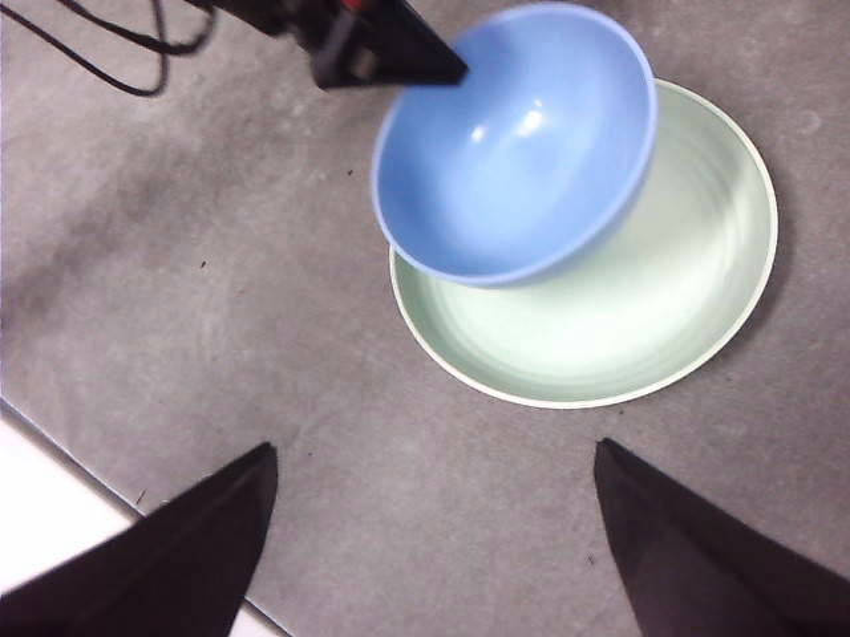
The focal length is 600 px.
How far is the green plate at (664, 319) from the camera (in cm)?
29.6
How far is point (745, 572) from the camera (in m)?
0.075
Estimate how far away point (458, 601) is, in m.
0.289
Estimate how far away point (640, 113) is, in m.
0.272
